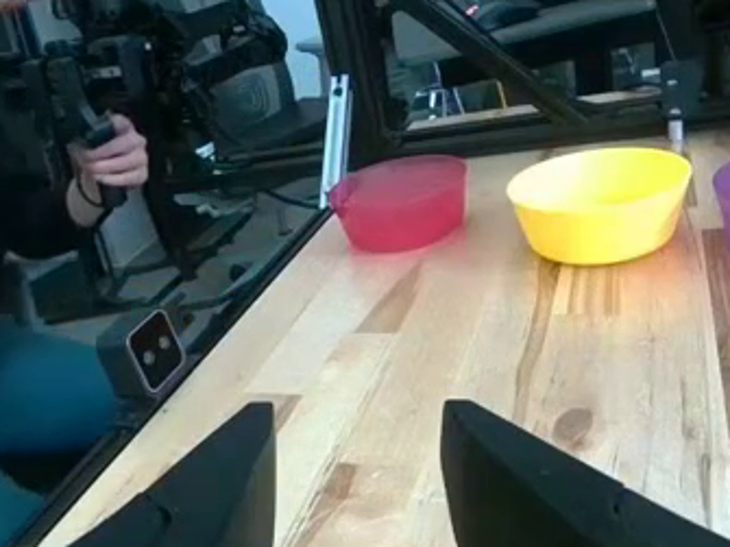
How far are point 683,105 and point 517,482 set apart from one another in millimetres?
680

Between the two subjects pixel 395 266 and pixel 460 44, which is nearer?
pixel 395 266

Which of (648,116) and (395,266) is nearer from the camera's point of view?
(395,266)

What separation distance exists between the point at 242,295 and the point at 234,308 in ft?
0.07

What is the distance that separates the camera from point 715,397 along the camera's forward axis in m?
0.35

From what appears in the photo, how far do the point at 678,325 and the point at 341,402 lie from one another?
19.5 centimetres

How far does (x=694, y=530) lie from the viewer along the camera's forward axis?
6.7 centimetres

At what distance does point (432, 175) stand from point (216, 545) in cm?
60.2

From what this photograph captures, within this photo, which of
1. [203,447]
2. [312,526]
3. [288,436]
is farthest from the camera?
[288,436]

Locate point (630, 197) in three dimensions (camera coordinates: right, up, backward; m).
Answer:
(0.196, 0.056, -0.550)

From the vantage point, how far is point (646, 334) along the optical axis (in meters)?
0.41

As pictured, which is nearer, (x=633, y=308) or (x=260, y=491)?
(x=260, y=491)

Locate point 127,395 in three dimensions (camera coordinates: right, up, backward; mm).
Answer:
(-152, -78, -436)

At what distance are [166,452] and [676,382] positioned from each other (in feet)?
0.91

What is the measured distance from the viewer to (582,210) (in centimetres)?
46.9

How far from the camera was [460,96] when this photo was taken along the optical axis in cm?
92.2

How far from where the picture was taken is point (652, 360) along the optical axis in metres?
0.39

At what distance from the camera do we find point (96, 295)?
327.5 cm

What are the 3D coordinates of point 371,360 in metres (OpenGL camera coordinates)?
(0.003, -0.055, -0.446)

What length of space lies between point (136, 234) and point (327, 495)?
3431 mm

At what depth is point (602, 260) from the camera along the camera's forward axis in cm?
49.3

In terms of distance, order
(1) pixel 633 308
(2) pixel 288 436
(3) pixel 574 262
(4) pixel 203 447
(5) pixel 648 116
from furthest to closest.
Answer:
(5) pixel 648 116, (3) pixel 574 262, (1) pixel 633 308, (2) pixel 288 436, (4) pixel 203 447

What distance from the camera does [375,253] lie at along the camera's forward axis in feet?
1.96
